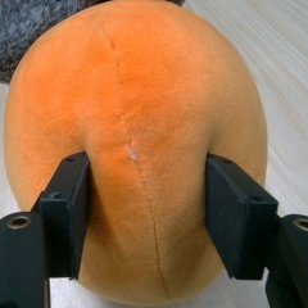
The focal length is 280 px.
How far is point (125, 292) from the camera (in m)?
0.092
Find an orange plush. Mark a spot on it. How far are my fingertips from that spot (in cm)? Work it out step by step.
Where the fingertips would meet: pixel (139, 170), depth ≈ 11.2 cm
Orange plush: pixel (135, 83), depth ≈ 8.7 cm
Ahead = object depth − fingertip depth = 8.7 − 11.2 = -2.5 cm
Right of the fingertips ≈ -0.3 cm
Down from the fingertips ≈ -2.8 cm
Total distance = √(ahead² + right² + down²) = √((-2.5)² + (-0.3)² + (-2.8)²) = 3.8 cm
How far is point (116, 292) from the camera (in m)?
0.094
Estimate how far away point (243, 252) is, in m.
0.071
